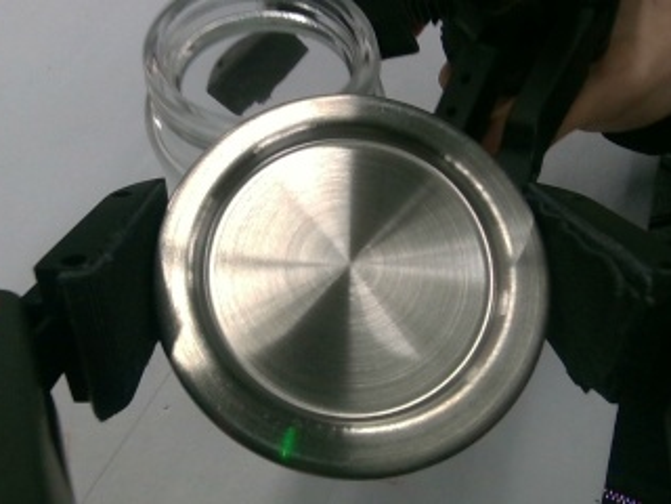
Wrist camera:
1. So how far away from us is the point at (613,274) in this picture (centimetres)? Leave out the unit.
7.6
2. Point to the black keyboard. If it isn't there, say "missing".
missing
